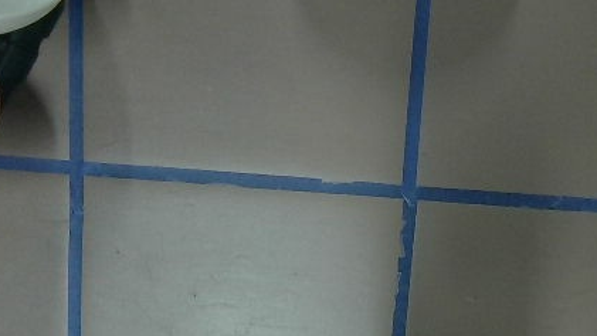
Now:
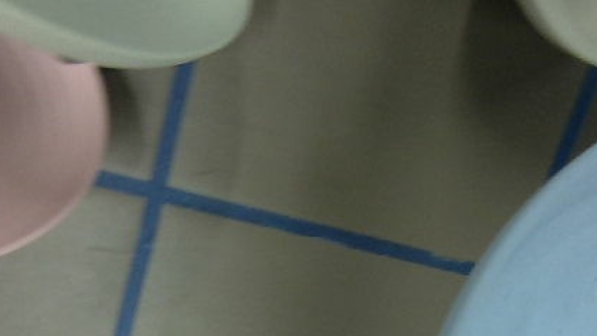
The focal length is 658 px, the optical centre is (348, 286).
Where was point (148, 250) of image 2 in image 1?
[79, 217]
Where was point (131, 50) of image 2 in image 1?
out of view
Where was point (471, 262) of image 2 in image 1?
[356, 177]
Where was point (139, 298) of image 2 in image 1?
[80, 259]
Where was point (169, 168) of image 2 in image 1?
[81, 146]
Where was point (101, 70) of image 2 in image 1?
[17, 82]
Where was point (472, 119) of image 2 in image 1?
[320, 49]
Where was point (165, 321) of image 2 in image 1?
[104, 276]
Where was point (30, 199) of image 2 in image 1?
out of view
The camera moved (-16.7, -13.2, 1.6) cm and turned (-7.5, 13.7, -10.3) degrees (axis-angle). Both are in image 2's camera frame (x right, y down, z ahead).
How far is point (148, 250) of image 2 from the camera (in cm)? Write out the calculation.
Match in image 1: (79, 217)
Lens distortion: small
Corrected for the turn = (79, 217) rotated by (7.5, -13.7, 10.3) degrees = (-111, 40)
Shift in x = -111 - 148 = -259 px
Pixels from centre = -111 - 348 = -459 px
Depth = (focal length · move right - pixels from centre · move ahead) / shift = (658 · (-16.7) - (-459) · 1.6) / (-259) = (-10988.6 - (-734.4)) / (-259) = -10254.2 / (-259) = 39.6 cm
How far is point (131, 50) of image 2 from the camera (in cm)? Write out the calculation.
Match in image 1: out of view, so can't triangulate
Depth by eye ≈ 24.6 cm
